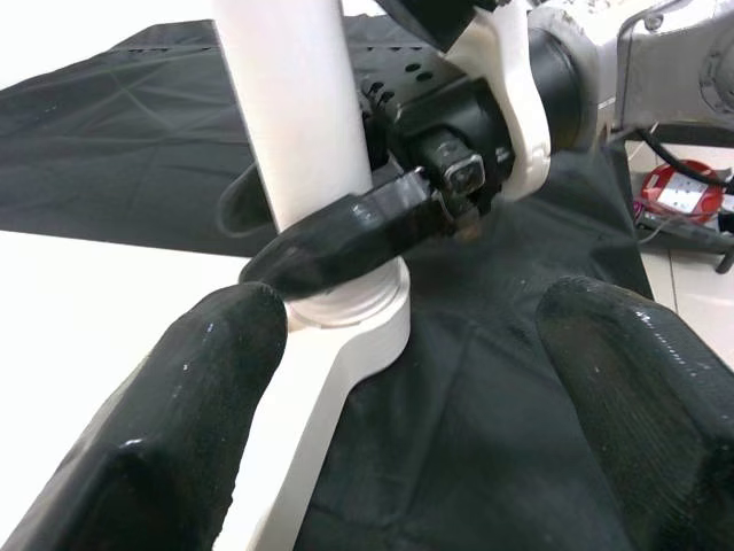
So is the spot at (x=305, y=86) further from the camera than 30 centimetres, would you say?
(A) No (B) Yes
(A)
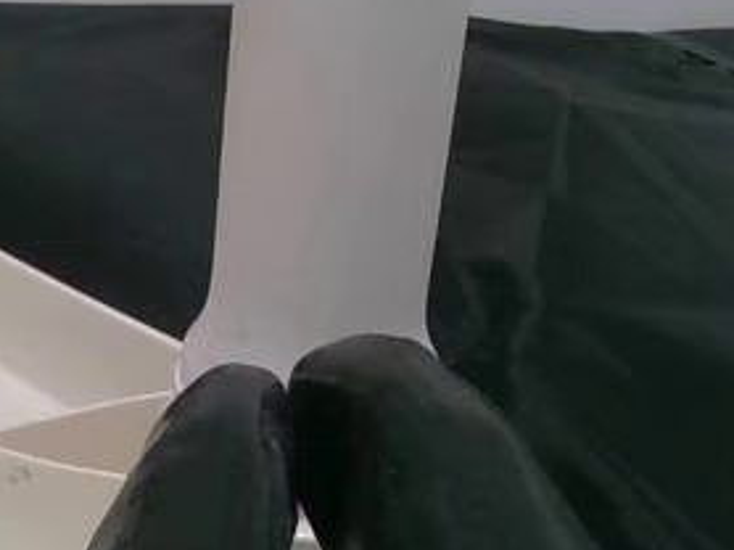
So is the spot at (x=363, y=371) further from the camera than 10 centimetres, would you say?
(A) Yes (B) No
(B)
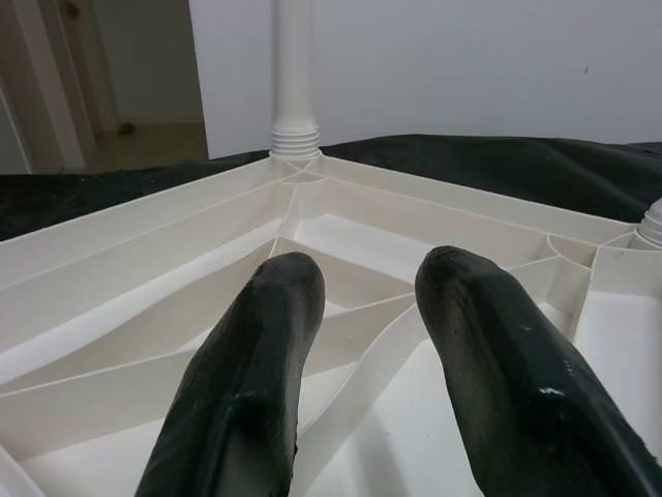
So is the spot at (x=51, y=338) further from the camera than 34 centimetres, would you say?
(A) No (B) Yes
(A)
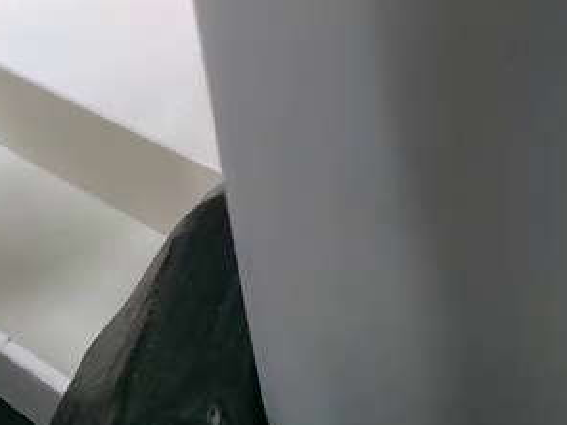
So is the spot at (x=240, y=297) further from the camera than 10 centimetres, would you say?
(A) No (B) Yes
(A)
